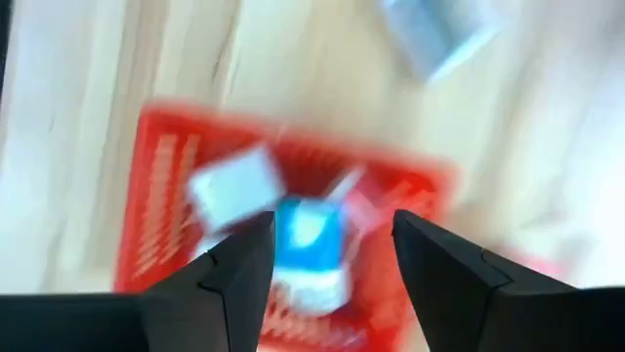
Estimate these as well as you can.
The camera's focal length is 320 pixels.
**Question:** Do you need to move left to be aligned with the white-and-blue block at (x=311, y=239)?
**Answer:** Yes

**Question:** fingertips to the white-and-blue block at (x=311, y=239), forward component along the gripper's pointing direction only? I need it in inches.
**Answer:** Looks like 1.5 inches.

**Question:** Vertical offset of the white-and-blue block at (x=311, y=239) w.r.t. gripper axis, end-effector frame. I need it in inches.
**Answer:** It's 1.1 inches down.

